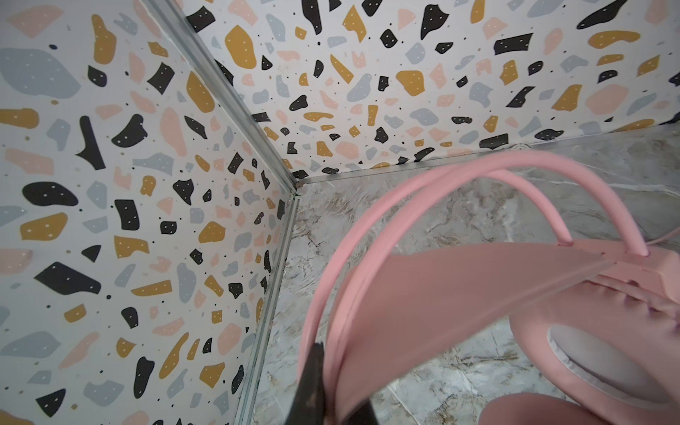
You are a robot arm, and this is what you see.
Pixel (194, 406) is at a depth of 418 mm.
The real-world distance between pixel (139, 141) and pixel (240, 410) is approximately 491 mm.
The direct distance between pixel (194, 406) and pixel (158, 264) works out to 244 mm.
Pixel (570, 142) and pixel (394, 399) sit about 576 mm from each other.
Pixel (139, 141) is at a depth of 366 mm.
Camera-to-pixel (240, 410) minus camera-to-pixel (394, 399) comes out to 97 mm.
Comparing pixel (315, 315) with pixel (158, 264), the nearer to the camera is pixel (315, 315).
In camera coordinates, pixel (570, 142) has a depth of 484 mm.
